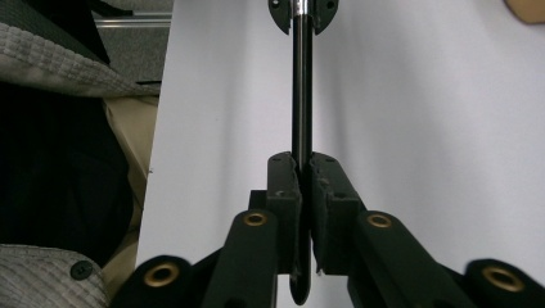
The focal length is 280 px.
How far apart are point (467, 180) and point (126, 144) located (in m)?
0.320

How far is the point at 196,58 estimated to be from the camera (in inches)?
9.14

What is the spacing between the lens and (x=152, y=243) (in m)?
0.174

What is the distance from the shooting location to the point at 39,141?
0.258m

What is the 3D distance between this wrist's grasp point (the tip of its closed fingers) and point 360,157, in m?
0.102

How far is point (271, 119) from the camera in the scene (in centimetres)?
21.0

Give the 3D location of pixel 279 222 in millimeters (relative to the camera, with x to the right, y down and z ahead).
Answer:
(2, 19, 77)

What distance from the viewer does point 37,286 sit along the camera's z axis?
0.209 m

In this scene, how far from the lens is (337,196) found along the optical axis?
0.076 m

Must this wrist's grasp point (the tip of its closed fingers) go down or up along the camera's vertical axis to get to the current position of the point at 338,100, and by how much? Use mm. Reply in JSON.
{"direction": "up", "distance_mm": 48}

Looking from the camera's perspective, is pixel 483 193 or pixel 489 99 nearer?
pixel 483 193

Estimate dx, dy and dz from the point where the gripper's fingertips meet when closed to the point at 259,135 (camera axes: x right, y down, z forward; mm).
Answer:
(-18, -20, 92)

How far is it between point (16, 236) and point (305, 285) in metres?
0.258

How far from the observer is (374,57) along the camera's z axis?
236mm

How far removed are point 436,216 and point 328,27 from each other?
0.178 metres

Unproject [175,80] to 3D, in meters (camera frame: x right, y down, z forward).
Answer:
(-0.077, -0.059, 0.223)

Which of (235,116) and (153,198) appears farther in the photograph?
(235,116)

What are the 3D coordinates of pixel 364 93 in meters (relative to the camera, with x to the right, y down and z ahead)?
(0.073, -0.048, 0.221)

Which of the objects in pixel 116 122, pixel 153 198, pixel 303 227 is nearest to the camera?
pixel 303 227

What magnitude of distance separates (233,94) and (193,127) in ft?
0.134

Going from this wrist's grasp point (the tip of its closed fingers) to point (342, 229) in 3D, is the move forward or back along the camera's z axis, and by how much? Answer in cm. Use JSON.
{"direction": "back", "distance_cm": 3.8}

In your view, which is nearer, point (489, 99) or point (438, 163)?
point (438, 163)

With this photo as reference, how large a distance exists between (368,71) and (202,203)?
167mm

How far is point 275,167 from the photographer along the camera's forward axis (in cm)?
9.5

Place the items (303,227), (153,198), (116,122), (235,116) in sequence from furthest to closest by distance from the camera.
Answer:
(116,122), (235,116), (153,198), (303,227)

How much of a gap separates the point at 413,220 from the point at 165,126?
0.603 feet

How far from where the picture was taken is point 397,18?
0.838ft
